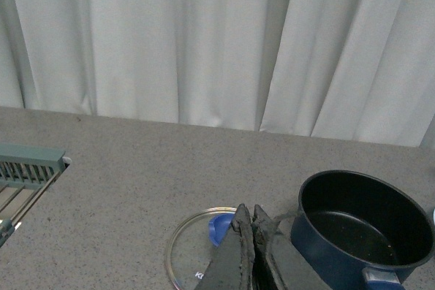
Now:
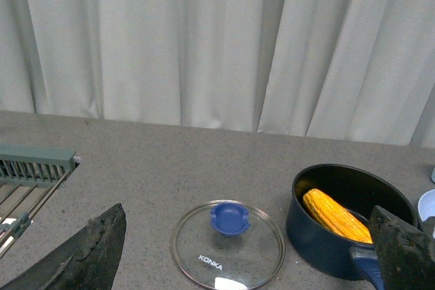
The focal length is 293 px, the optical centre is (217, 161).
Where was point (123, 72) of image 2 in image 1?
[117, 66]
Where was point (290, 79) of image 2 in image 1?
[296, 76]
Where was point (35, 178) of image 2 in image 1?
[22, 179]
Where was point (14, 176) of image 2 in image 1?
[0, 176]
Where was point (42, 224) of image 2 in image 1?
[24, 234]
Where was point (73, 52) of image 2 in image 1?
[63, 44]
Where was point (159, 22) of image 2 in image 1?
[155, 12]
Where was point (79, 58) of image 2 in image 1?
[69, 50]
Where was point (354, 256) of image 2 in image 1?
[368, 278]
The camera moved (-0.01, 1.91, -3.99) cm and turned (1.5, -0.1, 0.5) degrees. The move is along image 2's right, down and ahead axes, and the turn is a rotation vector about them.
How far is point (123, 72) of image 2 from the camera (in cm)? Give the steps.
Same point in image 1: (117, 66)
Lens distortion: small
With the camera's turn undone = (117, 66) rotated by (-1.5, 0.1, -0.5) degrees = (118, 75)
Shift in x = 118 - 123 = -5 px, too small to triangulate
Depth by eye ≈ 69.0 cm
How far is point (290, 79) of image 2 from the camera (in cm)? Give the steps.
Same point in image 1: (296, 76)
Lens distortion: small
With the camera's turn undone = (296, 76) rotated by (-1.5, 0.1, -0.5) degrees = (295, 84)
Shift in x = 295 - 290 = 5 px, too small to triangulate
Depth by eye ≈ 65.7 cm
